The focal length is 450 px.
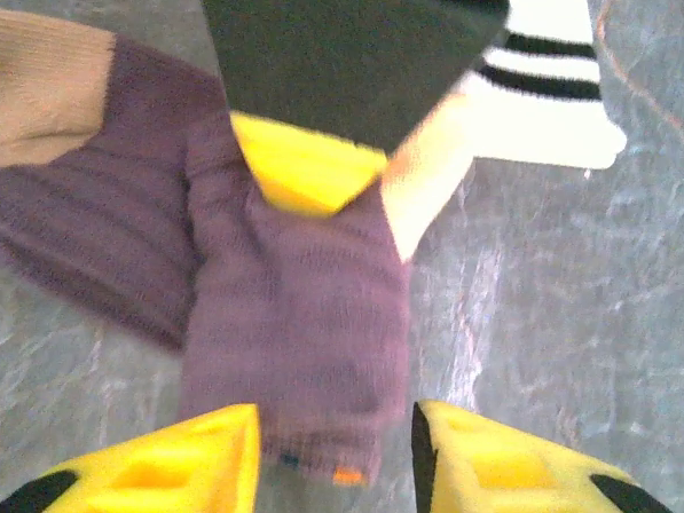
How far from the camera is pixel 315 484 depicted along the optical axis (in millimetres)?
132

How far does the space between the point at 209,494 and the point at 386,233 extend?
7.3 centimetres

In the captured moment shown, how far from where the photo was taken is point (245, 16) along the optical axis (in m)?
0.078

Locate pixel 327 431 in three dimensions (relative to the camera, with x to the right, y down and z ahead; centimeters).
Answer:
(-0.3, 3.9, 10.0)

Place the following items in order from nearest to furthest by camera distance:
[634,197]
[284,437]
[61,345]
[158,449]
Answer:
[158,449]
[284,437]
[61,345]
[634,197]

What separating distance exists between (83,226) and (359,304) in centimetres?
7.6

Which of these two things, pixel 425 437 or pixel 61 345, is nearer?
pixel 425 437

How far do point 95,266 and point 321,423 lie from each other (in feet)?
0.233

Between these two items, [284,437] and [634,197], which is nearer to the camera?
[284,437]

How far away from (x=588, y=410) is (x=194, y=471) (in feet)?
0.464

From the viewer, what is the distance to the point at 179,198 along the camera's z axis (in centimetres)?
12.7

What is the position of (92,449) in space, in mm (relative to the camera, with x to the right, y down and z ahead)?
(-69, 53, 121)

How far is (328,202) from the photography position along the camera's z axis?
112mm

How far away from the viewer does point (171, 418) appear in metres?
0.128

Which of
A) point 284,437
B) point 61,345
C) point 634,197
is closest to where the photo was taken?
point 284,437

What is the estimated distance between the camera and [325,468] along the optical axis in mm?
103

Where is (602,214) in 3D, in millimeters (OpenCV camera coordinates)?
(102, -16, 178)

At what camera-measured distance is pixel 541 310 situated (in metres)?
0.162

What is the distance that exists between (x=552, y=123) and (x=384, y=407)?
13.0cm

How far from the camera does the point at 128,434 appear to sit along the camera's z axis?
12.4 cm

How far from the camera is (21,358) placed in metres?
0.123

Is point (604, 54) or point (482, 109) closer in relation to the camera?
point (482, 109)

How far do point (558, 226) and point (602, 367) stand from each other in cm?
5.3
